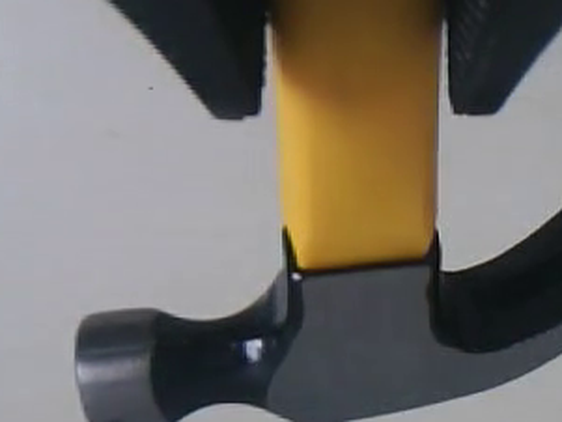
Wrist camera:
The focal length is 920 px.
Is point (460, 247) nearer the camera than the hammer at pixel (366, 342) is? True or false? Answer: false
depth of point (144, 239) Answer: 15.7 inches
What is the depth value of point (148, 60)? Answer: 15.1 inches
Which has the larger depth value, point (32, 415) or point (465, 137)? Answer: point (32, 415)
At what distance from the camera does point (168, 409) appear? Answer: 5.2 inches
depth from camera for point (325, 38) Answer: 4.0 inches
